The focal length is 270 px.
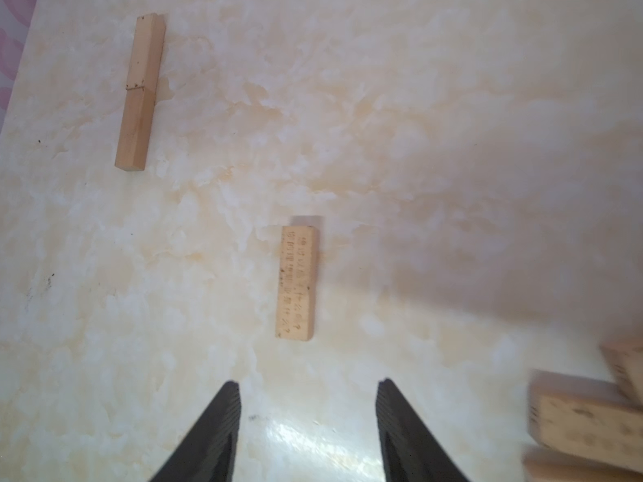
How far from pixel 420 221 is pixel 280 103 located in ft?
0.484

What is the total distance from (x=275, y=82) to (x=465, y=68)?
147 millimetres

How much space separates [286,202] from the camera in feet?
0.718

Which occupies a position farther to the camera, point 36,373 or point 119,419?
point 36,373

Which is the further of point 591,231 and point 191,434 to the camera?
point 591,231

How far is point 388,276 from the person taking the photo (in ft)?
0.633

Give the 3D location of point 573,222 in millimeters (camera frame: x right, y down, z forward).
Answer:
(148, -10, 172)

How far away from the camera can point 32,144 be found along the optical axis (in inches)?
12.33

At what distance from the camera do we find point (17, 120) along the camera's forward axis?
327 millimetres

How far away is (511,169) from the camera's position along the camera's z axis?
0.184 metres

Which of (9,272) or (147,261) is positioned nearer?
(147,261)

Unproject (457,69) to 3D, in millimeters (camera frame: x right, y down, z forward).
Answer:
(95, -113, 200)

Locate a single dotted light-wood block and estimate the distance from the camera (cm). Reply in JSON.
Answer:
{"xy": [295, 283], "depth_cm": 19.8}

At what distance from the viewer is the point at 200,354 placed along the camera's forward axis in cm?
22.0

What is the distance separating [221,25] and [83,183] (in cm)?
21.4

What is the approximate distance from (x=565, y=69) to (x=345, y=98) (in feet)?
0.457

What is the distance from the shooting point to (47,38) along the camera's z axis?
334 millimetres

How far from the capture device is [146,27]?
266mm
